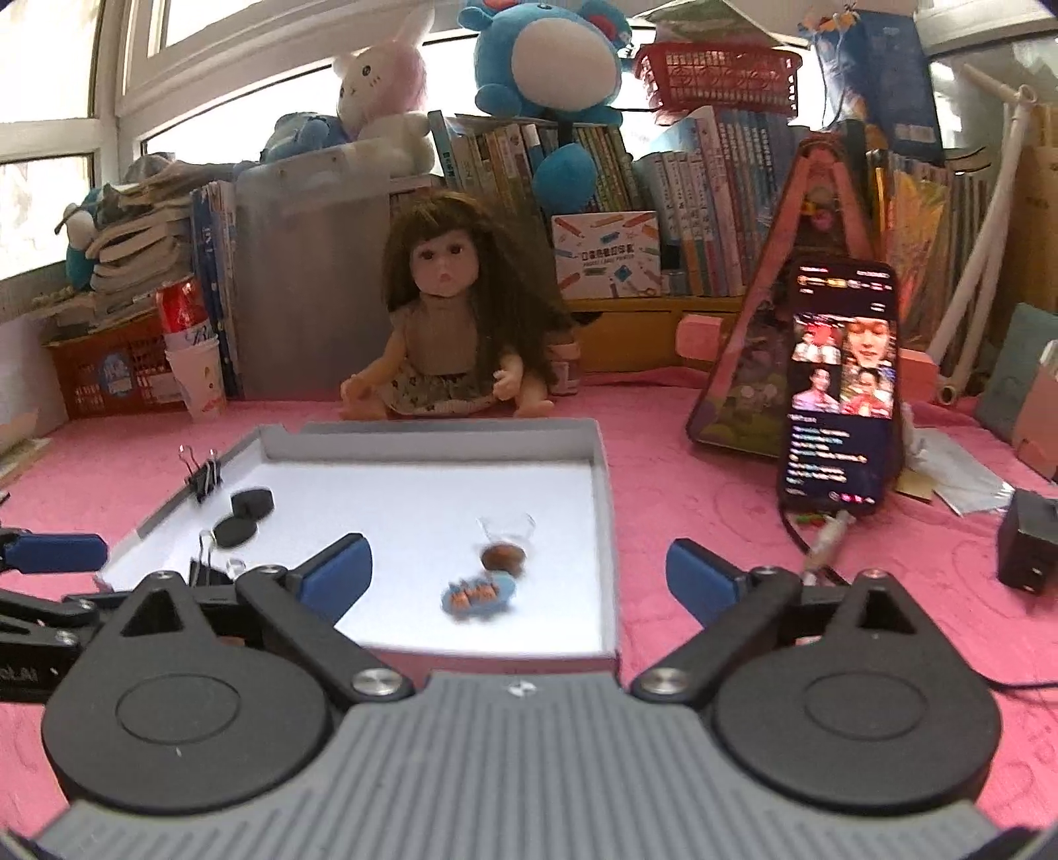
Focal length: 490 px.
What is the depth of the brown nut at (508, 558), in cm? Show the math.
Physical size ≈ 2.3 cm
Opposite edges: (482, 553), (523, 561)
Apparent size = √((523 − 482)² + (561 − 553)²) = 42 px
Depth = focal length × physical size / apparent size = 490 × 2.3 / 42 = 26.8 cm
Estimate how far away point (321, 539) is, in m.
0.300
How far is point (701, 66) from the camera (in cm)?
44.7
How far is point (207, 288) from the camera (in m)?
0.536
